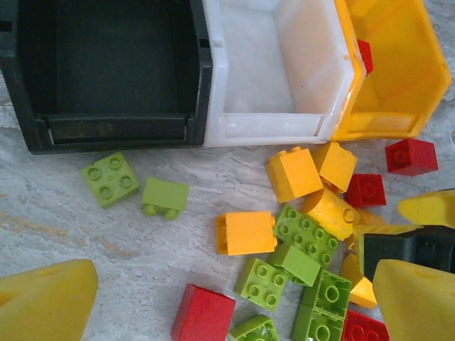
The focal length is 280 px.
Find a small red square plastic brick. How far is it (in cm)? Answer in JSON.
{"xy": [206, 310], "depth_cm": 19.2}
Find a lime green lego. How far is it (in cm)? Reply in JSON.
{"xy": [111, 180], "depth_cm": 20.5}
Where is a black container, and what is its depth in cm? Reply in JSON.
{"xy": [103, 74], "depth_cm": 24.0}
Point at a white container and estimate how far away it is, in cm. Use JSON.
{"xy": [283, 77], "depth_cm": 30.3}
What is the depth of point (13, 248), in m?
0.191
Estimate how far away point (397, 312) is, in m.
0.081
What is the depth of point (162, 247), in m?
0.222
